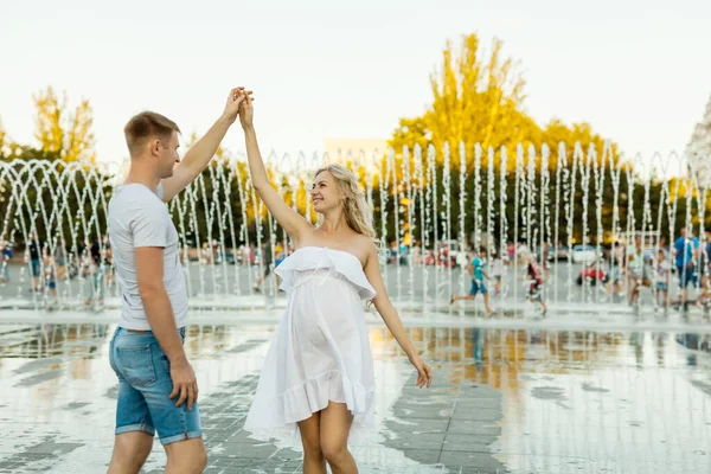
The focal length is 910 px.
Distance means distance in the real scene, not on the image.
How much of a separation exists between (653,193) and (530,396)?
4885 cm

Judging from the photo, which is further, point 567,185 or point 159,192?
point 567,185

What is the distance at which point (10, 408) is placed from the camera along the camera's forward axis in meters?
6.85

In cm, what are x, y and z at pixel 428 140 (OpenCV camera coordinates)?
(376, -498, 4684)

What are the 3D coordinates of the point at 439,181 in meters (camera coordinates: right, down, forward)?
(4.09, -2.70, 44.53)

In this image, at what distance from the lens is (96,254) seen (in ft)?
82.1

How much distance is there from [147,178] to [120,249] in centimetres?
28

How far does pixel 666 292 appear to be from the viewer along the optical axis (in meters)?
17.3

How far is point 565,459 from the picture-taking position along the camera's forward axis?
17.6 ft

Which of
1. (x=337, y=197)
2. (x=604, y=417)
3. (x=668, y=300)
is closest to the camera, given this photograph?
(x=337, y=197)

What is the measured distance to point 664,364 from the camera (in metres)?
9.53

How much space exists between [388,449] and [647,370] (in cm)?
436

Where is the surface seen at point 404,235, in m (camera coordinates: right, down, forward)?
(3.05, -0.11, 56.44)

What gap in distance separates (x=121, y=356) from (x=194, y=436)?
15.4 inches

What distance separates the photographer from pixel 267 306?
17688 mm

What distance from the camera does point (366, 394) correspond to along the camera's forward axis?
3846mm

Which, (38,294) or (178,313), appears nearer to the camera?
(178,313)

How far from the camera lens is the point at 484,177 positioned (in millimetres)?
43438

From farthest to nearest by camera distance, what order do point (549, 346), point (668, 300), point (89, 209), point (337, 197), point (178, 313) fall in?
1. point (89, 209)
2. point (668, 300)
3. point (549, 346)
4. point (337, 197)
5. point (178, 313)

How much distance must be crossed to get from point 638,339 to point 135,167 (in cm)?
989

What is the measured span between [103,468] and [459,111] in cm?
3910

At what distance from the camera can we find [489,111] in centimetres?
4306
